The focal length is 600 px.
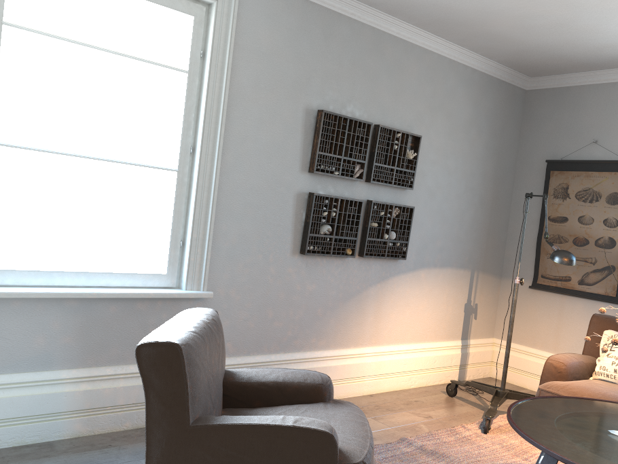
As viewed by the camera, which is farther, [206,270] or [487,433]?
[487,433]

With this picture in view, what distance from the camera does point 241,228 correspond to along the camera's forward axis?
3.70 metres

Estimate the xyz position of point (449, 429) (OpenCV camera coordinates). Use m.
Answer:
(0.90, 1.25, 3.83)

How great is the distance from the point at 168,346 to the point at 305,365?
6.92 feet

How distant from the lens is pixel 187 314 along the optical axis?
8.70ft

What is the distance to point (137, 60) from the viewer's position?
3.22 meters

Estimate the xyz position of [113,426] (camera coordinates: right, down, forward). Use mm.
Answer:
(-1060, 1055, 3239)

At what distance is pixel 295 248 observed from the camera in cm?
399

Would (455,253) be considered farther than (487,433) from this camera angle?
Yes

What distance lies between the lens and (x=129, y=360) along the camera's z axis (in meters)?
3.31

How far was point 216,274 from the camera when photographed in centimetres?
362

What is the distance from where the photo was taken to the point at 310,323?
4.14 meters

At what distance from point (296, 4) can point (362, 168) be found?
3.84 feet

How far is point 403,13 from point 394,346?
2452 millimetres

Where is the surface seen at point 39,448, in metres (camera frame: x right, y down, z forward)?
(-1.32, 1.07, 2.93)

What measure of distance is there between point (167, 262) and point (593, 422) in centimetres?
234

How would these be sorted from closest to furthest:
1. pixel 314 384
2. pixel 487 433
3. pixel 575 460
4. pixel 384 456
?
pixel 575 460 → pixel 314 384 → pixel 384 456 → pixel 487 433

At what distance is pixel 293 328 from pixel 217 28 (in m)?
1.96

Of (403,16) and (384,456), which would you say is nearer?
(384,456)

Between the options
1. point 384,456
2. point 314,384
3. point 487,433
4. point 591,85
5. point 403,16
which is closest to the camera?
point 314,384

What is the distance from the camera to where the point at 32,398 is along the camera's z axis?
2.95 metres

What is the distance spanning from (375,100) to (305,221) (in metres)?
1.06

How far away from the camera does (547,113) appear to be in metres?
5.38
